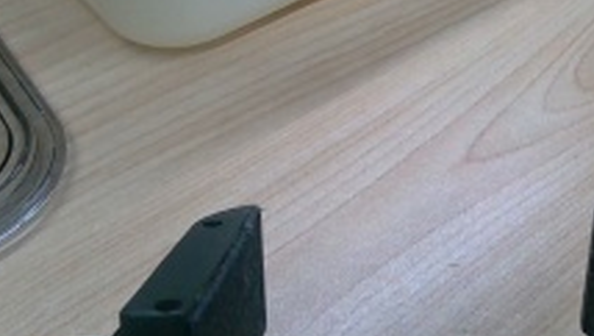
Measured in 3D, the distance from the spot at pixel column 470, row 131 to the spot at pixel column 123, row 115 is 0.096 m.
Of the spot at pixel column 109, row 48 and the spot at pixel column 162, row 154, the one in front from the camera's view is the spot at pixel column 162, row 154.
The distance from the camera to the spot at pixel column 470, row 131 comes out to 0.162 m.
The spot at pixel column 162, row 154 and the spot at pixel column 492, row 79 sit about 0.096 m from each other.
